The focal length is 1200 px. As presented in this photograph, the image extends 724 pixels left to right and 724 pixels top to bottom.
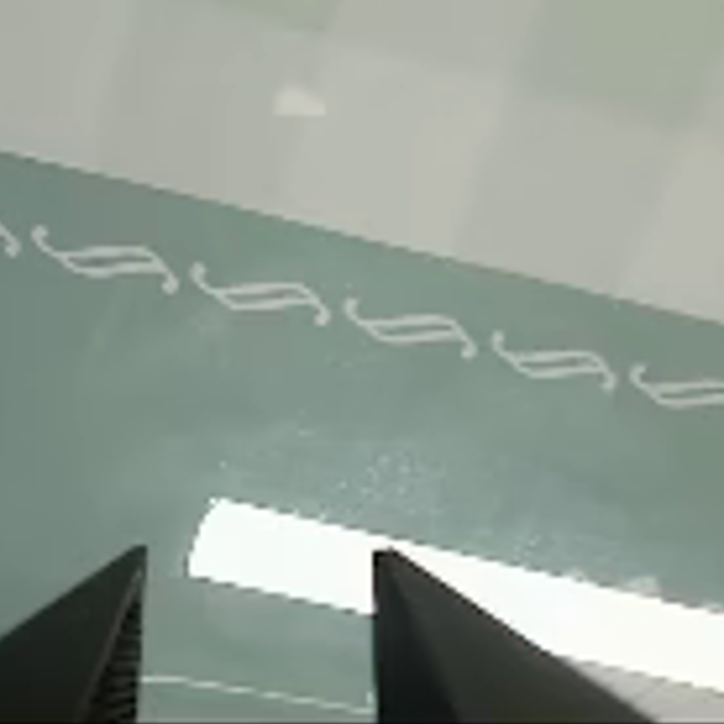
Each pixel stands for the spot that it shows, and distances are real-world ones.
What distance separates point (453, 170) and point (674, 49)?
5.3cm

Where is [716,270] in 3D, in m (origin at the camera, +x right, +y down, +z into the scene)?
(0.082, -0.021, 0.290)

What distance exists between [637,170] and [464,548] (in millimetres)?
107

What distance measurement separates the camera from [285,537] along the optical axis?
31.1 centimetres

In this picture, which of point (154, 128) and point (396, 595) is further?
point (154, 128)

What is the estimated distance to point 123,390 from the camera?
0.931 feet

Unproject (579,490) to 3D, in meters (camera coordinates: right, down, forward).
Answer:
(0.055, 0.033, 0.315)

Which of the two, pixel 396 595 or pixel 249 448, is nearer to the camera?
pixel 396 595

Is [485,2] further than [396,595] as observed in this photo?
Yes

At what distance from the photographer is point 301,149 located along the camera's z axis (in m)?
0.263

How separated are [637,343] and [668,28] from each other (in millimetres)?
74

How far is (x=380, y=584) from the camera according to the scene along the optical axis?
0.608ft

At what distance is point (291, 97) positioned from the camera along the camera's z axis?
25.8 centimetres

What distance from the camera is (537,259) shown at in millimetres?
282

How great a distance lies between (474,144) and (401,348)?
0.052 m

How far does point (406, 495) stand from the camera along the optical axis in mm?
309

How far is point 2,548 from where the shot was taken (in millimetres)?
301

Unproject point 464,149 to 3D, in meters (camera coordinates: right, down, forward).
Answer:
(0.022, -0.047, 0.268)

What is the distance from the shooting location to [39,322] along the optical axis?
10.74 inches

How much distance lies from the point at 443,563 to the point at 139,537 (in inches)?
3.17

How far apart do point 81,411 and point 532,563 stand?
0.414 ft
